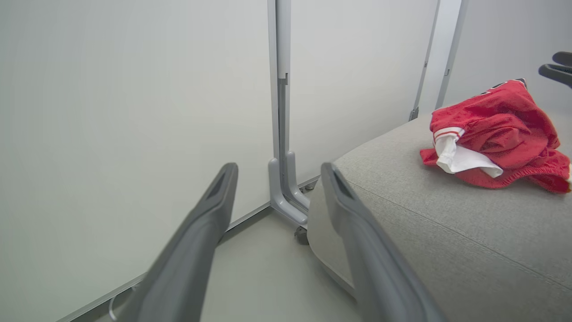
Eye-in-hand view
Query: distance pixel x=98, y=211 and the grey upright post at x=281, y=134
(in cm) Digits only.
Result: 50.1
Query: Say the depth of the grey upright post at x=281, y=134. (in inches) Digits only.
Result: 28.2
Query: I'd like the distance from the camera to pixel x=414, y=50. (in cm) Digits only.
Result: 114.3
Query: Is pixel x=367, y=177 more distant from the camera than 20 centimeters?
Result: yes
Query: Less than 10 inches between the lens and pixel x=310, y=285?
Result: no
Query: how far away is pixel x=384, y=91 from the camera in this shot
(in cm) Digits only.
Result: 108.0
